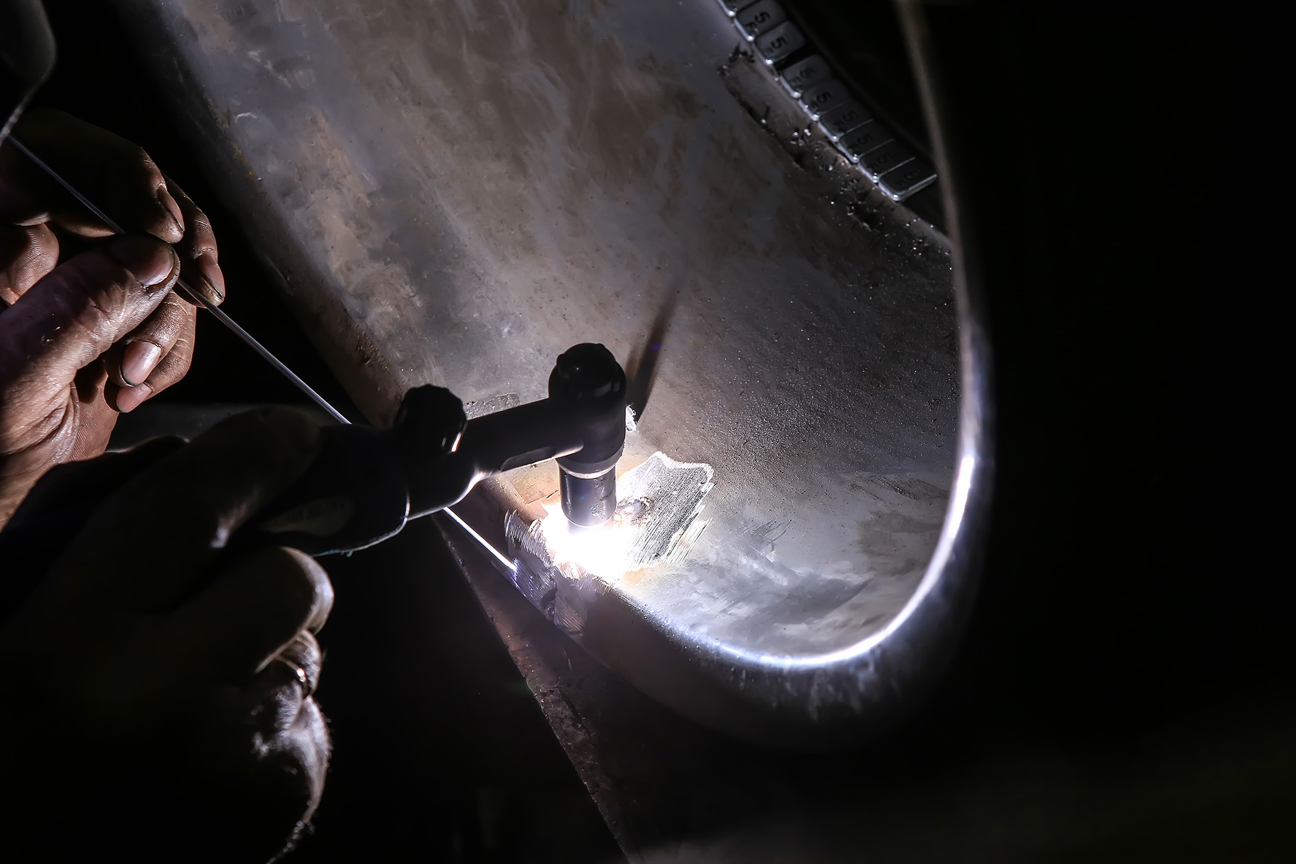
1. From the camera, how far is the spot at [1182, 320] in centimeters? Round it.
19
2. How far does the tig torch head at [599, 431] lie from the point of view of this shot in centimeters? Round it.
35
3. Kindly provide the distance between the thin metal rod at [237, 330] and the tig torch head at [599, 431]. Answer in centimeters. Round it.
17
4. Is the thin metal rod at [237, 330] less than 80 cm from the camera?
Yes
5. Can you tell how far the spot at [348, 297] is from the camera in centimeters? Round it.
54
